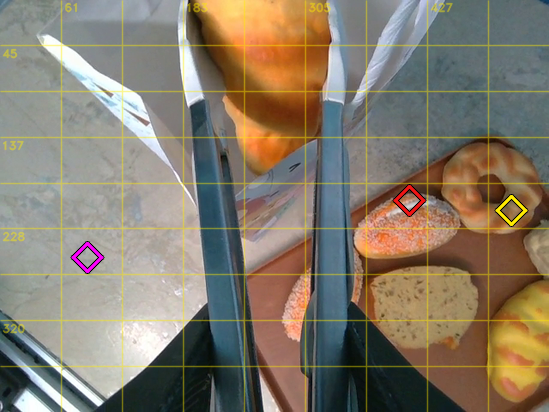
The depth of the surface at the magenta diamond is 39.1 cm.
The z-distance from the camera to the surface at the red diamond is 34.8 cm.
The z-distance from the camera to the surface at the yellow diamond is 36.2 cm.
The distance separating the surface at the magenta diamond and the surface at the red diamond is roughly 36.7 cm.
